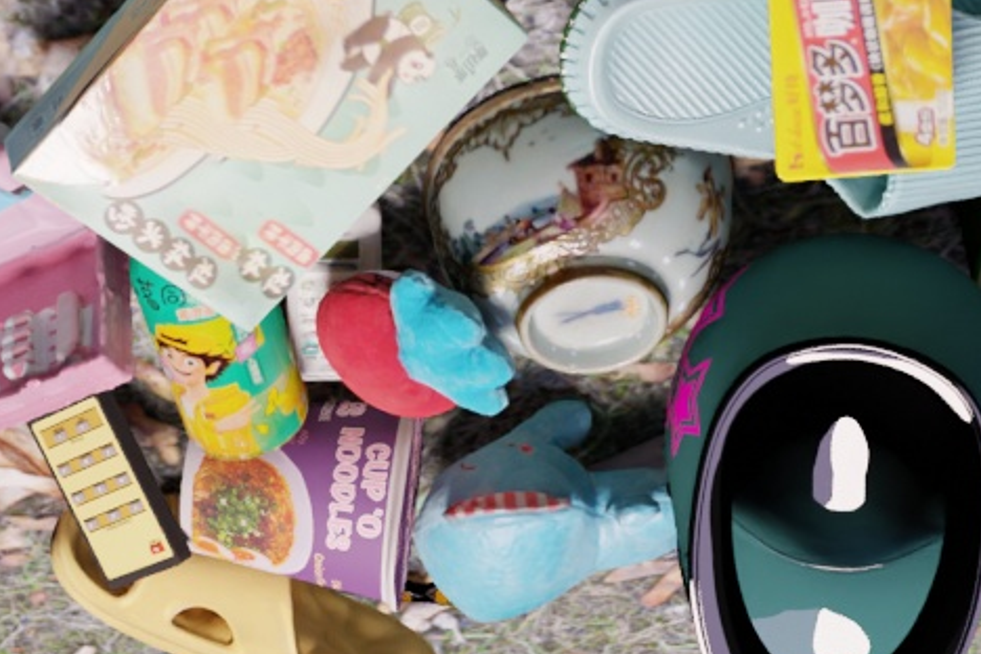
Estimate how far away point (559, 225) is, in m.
0.90
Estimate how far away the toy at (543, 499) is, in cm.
107.9
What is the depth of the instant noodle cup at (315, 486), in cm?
106.6
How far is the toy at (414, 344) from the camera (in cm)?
95.4
